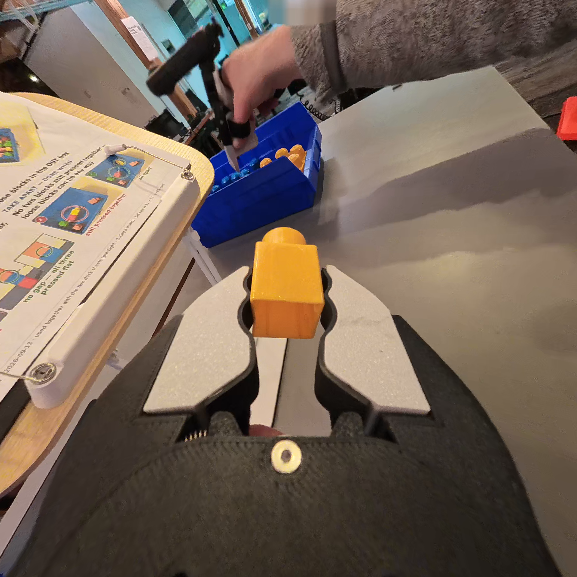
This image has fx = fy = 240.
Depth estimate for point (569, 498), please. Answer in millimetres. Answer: 130 mm
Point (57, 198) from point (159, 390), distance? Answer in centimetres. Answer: 23.9 cm
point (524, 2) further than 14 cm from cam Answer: yep
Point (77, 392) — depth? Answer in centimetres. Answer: 14.9 cm
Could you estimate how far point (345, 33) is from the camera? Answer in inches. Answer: 10.5 in
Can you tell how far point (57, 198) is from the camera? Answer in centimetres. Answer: 20.6 cm
